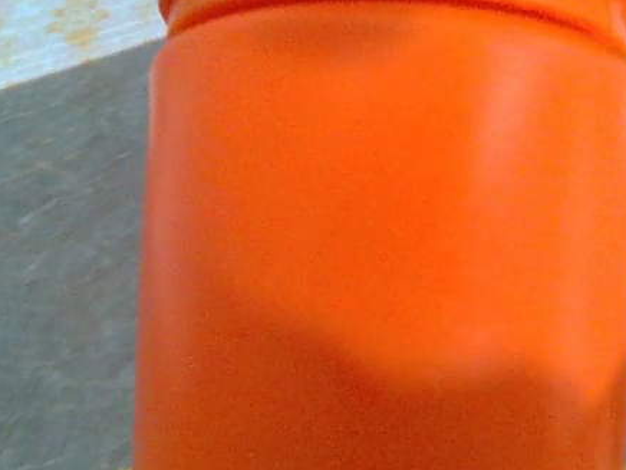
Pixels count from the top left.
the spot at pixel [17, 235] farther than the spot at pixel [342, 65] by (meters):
0.33
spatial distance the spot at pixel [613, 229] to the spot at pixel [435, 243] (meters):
0.02
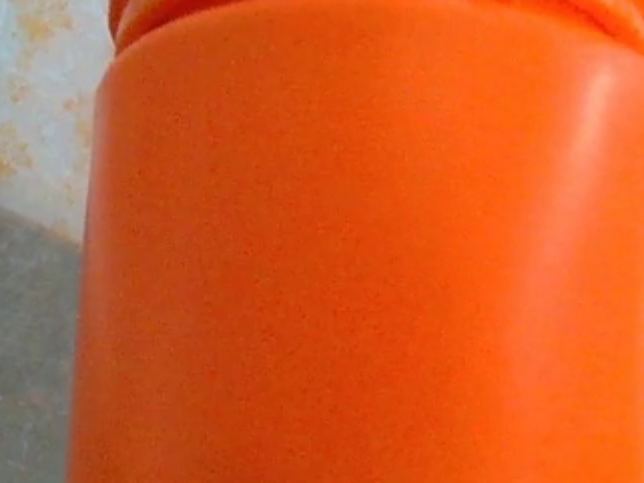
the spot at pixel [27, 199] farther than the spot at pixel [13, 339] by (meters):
0.22
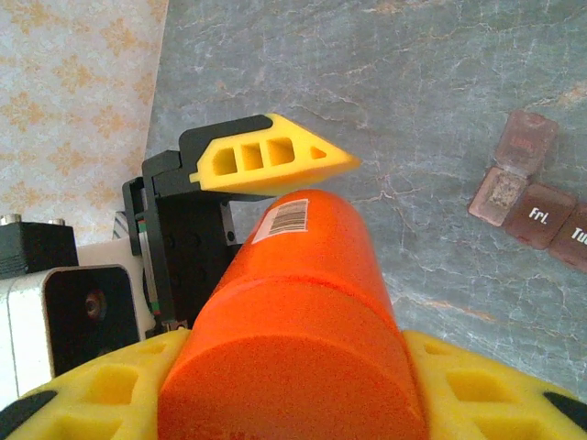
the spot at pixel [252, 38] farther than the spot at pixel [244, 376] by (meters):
0.36
